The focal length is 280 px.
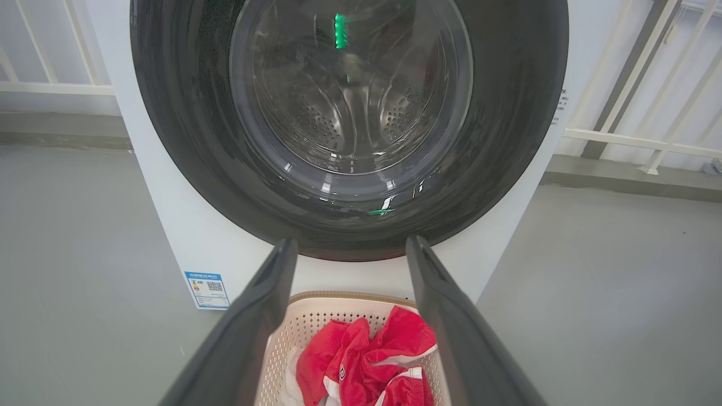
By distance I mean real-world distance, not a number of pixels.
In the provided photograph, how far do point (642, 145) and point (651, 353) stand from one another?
105.7 cm

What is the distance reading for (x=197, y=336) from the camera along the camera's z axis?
0.530 m

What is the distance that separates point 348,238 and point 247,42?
0.297m

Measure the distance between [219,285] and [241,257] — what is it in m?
0.097

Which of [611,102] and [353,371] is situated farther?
[611,102]

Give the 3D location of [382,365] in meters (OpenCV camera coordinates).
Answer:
(0.035, 0.245, 0.447)

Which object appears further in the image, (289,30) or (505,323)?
(505,323)

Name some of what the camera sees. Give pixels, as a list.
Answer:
- cream basket (293,338)
- door (349,113)

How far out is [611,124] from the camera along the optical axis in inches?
47.50

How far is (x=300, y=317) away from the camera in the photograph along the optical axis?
1.588ft

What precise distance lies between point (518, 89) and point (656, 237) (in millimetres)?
1280

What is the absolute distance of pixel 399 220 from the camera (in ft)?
1.416

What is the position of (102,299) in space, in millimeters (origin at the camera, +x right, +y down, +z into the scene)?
(-552, 177, 560)

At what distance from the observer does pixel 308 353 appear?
50.8cm

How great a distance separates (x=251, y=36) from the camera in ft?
1.032

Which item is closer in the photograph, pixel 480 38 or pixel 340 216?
pixel 480 38

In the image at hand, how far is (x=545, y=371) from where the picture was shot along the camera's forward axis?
1.899 feet

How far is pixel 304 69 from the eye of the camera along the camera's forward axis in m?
0.358
